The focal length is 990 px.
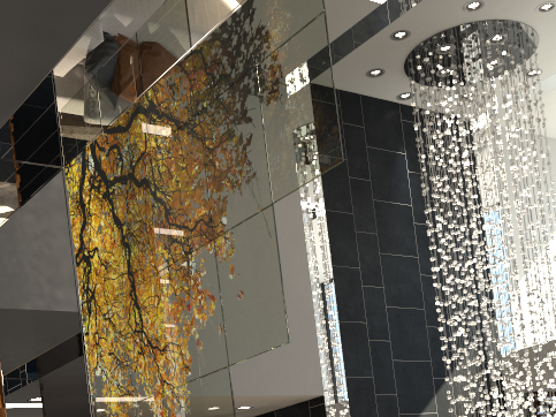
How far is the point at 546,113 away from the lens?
479 inches

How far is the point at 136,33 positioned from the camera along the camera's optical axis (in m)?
2.88

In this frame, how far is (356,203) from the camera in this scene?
10603 millimetres

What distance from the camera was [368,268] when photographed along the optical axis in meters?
10.4

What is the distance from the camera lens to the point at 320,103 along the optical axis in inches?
158

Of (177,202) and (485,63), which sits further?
(485,63)

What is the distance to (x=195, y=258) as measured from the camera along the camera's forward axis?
15.3 ft

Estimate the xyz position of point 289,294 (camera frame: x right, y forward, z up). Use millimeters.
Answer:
(107, 9701, -791)

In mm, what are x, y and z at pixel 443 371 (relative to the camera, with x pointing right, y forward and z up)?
(1774, 10615, -1673)

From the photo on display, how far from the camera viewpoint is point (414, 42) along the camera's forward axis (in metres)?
10.2

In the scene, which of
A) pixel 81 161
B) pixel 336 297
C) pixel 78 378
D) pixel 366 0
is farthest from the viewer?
pixel 336 297

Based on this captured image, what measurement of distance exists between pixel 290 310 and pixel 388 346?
1.25 meters

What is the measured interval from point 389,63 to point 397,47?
1.01ft

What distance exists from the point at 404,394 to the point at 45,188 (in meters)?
7.18

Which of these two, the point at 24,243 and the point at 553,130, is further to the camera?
the point at 553,130

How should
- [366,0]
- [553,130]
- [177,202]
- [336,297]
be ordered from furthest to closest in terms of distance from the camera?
[553,130]
[336,297]
[366,0]
[177,202]

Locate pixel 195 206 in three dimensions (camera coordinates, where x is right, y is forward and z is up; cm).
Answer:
(-37, 470, 0)

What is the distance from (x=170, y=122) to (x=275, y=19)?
2.80ft

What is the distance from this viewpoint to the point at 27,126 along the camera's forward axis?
10.9ft

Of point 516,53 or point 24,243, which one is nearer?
point 24,243

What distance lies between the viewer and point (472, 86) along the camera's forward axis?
10.4 meters

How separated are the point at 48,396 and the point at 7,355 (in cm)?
19

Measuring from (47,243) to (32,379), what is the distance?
1.57 feet
